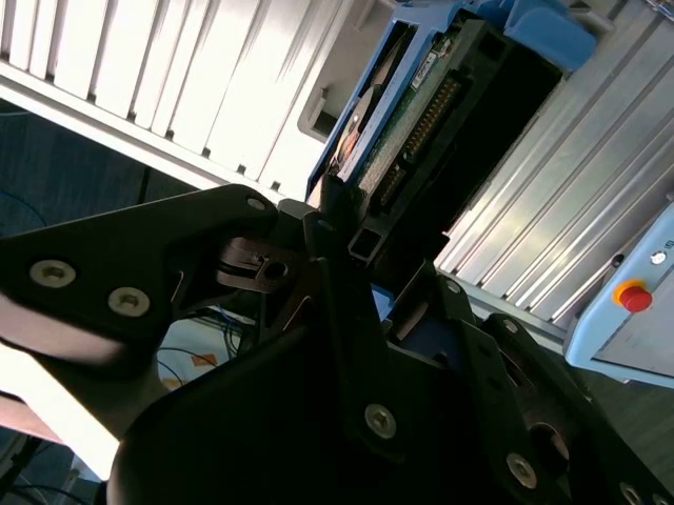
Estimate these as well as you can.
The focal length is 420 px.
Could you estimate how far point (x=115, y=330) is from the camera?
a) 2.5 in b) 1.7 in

a)

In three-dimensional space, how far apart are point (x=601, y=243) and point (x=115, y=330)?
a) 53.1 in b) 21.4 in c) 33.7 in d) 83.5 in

b)

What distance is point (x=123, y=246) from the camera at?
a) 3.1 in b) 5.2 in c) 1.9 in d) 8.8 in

a)

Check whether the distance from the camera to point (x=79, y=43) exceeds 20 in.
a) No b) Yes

a)

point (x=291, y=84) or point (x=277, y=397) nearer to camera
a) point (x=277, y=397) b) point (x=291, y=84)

a)

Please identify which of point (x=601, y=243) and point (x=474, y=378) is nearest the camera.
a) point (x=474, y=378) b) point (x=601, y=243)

a)

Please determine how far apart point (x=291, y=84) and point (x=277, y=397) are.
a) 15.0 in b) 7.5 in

a)

